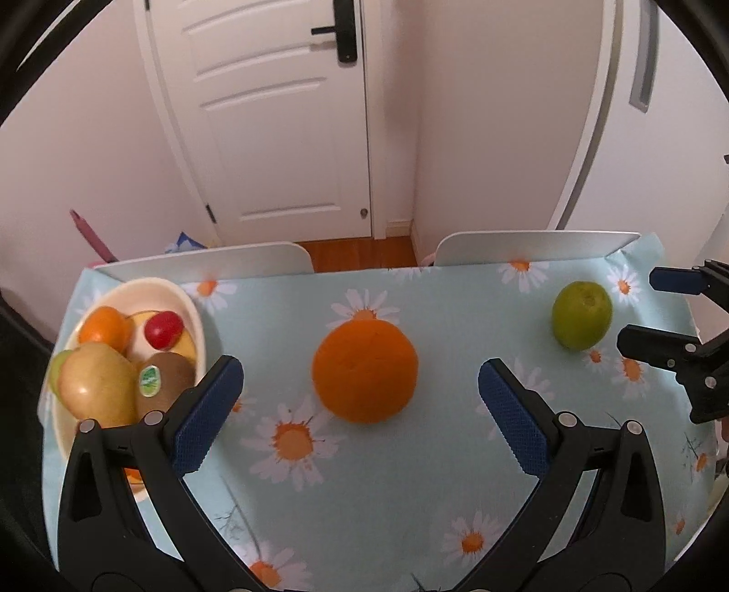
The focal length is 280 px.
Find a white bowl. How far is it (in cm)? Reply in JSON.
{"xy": [140, 294], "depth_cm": 20.2}
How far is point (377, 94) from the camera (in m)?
0.822
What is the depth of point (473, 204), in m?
0.558
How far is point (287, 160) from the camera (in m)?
1.018
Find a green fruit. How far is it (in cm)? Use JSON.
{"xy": [583, 307], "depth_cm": 15.2}
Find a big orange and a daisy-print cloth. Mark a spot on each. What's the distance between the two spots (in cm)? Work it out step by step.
Big orange: at (365, 362), depth ≈ 13.7 cm
Daisy-print cloth: at (322, 502), depth ≈ 12.6 cm
Offset across the image ≈ 9.3 cm
Depth offset = 13.7 - 12.6 = 1.1 cm
Distance = sqrt(offset across the image^2 + depth offset^2) = sqrt(9.3^2 + 1.1^2) = 9.4 cm
